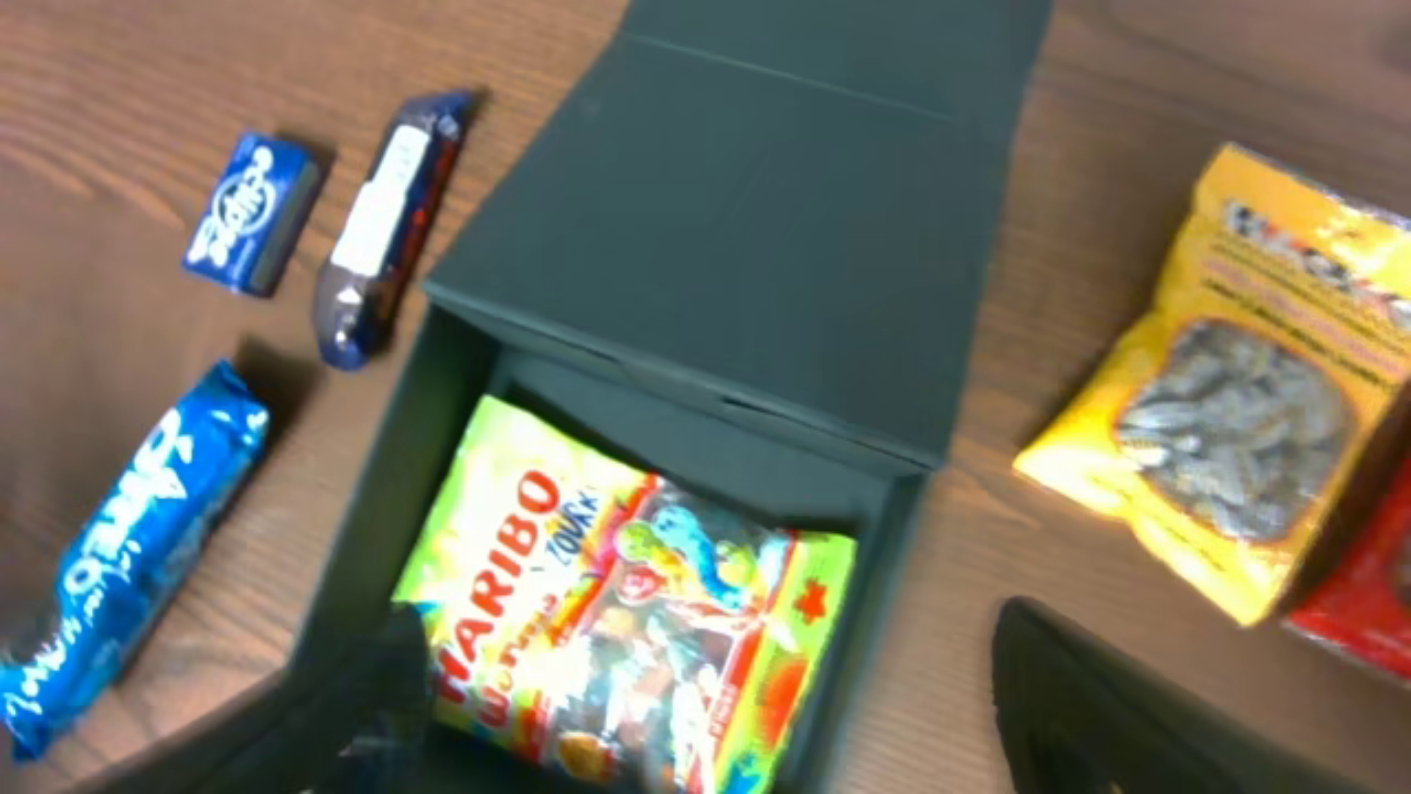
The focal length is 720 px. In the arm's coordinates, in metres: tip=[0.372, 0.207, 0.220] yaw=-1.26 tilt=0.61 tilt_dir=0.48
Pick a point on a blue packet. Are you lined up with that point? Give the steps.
Blue packet: pixel (124, 565)
Spot straight below the gripper: (755, 562)
Offset right in the image: about -0.278 m
Offset up in the image: about -0.006 m
Image right, in the arm's axes = (cos(yaw), sin(yaw)) = (cos(-1.26), sin(-1.26)) = (0.306, -0.952)
Image up, in the arm's axes = (-sin(yaw), cos(yaw)) = (0.952, 0.306)
Move = offset right * image right + offset up * image up = -0.278 * (0.306, -0.952) + (-0.006) * (0.952, 0.306) = (-0.091, 0.263) m
New position = tip + move = (0.372, 0.207) + (-0.091, 0.263) = (0.281, 0.470) m
Distance to move = sqrt((-0.091)^2 + 0.263^2) = 0.278 m
Lined up (within 0.02 m)? 0.278 >= 0.02, so no
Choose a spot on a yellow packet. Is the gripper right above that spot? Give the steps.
Yellow packet: pixel (1207, 440)
Spot straight below the gripper: (755, 562)
Offset right in the image: about 0.179 m
Offset up in the image: about 0.050 m
Image right, in the arm's axes = (cos(yaw), sin(yaw)) = (cos(-1.26), sin(-1.26)) = (0.306, -0.952)
Image up, in the arm's axes = (-sin(yaw), cos(yaw)) = (0.952, 0.306)
Move = offset right * image right + offset up * image up = 0.179 * (0.306, -0.952) + 0.050 * (0.952, 0.306) = (0.102, -0.155) m
New position = tip + move = (0.372, 0.207) + (0.102, -0.155) = (0.474, 0.052) m
Distance to move = sqrt(0.102^2 + (-0.155)^2) = 0.186 m
Lined up (within 0.02 m)? 0.186 >= 0.02, so no
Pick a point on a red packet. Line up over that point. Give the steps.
Red packet: pixel (1354, 616)
Spot straight below the gripper: (755, 562)
Offset right in the image: about 0.230 m
Offset up in the image: about -0.017 m
Image right, in the arm's axes = (cos(yaw), sin(yaw)) = (cos(-1.26), sin(-1.26)) = (0.306, -0.952)
Image up, in the arm's axes = (-sin(yaw), cos(yaw)) = (0.952, 0.306)
Move = offset right * image right + offset up * image up = 0.230 * (0.306, -0.952) + (-0.017) * (0.952, 0.306) = (0.054, -0.224) m
New position = tip + move = (0.372, 0.207) + (0.054, -0.224) = (0.426, -0.017) m
Distance to move = sqrt(0.054^2 + (-0.224)^2) = 0.230 m
Already lined up (within 0.02 m)? 0.230 >= 0.02, so no
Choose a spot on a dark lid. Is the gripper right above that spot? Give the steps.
Dark lid: pixel (733, 230)
Spot straight below the gripper: (755, 562)
Offset right in the image: about -0.008 m
Offset up in the image: about 0.133 m
Image right, in the arm's axes = (cos(yaw), sin(yaw)) = (cos(-1.26), sin(-1.26)) = (0.306, -0.952)
Image up, in the arm's axes = (-sin(yaw), cos(yaw)) = (0.952, 0.306)
Move = offset right * image right + offset up * image up = -0.008 * (0.306, -0.952) + 0.133 * (0.952, 0.306) = (0.124, 0.048) m
New position = tip + move = (0.372, 0.207) + (0.124, 0.048) = (0.496, 0.255) m
Distance to move = sqrt(0.124^2 + 0.048^2) = 0.133 m
Lined up (within 0.02 m)? 0.133 >= 0.02, so no
